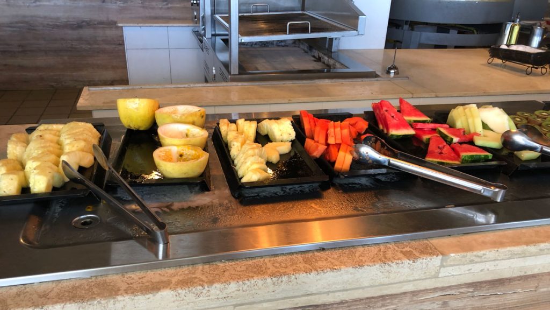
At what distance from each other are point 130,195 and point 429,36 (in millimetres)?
3116

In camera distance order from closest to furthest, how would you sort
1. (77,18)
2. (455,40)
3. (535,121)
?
(535,121) → (455,40) → (77,18)

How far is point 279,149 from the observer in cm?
94

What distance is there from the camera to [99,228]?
70cm

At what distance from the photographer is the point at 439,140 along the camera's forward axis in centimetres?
101

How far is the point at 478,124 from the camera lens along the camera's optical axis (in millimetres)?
1089

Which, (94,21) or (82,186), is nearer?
(82,186)

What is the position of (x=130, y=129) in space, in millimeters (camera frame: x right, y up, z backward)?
(-349, 60, -1014)

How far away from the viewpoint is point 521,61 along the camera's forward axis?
229cm

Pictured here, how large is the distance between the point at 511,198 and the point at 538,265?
0.45ft

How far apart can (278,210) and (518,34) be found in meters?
2.54

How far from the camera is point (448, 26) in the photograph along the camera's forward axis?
3.37 meters

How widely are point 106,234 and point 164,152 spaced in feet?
0.72

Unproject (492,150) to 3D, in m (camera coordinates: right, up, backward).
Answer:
(0.53, 0.01, -1.02)

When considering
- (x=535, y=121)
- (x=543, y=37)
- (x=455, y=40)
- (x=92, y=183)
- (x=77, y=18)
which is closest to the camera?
(x=92, y=183)

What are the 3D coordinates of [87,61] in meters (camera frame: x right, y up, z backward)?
(-1.87, 0.93, -4.18)

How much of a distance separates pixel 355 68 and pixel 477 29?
71.4 inches

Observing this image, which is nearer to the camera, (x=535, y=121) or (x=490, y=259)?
(x=490, y=259)

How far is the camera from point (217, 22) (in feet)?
8.61

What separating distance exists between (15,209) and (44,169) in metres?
0.08

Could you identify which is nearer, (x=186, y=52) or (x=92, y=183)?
(x=92, y=183)

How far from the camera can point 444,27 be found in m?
3.37

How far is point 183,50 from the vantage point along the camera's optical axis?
11.5 ft
